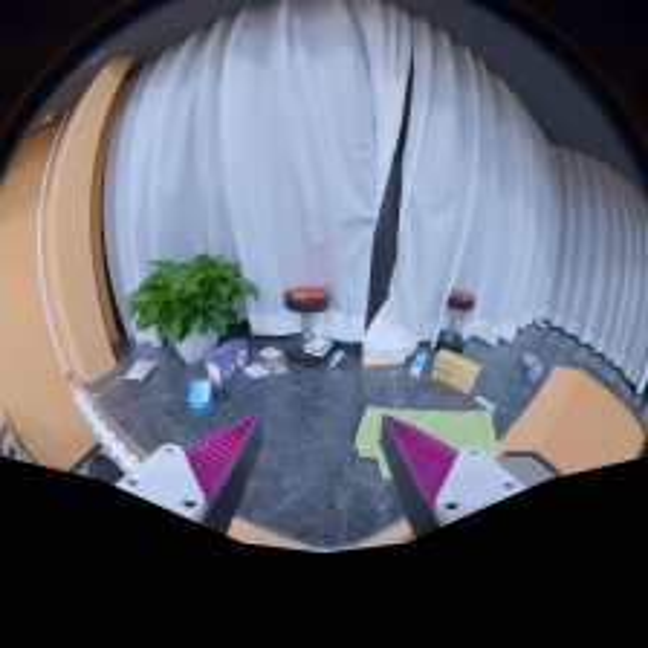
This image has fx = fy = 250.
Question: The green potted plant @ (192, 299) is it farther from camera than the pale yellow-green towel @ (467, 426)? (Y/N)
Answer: Y.

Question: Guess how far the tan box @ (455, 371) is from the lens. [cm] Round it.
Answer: That's 80 cm.

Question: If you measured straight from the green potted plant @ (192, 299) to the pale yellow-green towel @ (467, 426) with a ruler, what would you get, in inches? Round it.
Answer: Approximately 35 in.

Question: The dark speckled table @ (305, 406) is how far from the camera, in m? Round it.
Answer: Roughly 0.73 m from the viewpoint.

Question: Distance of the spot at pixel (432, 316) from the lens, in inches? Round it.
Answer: It's roughly 40 in from the lens.

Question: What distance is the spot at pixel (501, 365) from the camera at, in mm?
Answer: 923 mm, roughly.

